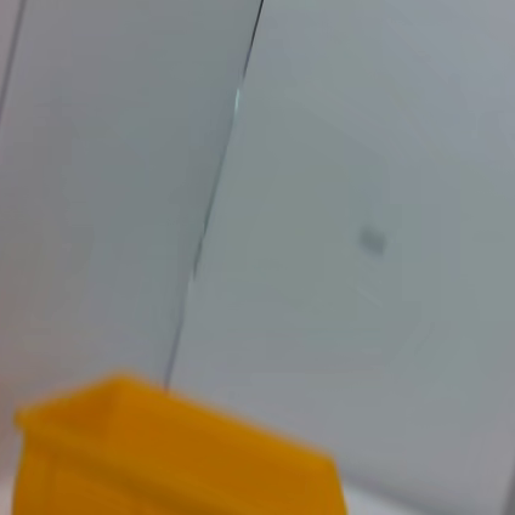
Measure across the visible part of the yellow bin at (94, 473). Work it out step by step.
True span ≈ 19.6 cm
Edges: (24, 445), (296, 445)
Apparent span = 296 − 24 = 272 px
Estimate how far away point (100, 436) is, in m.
0.579
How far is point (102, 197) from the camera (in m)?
0.683
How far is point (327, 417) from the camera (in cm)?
86.6
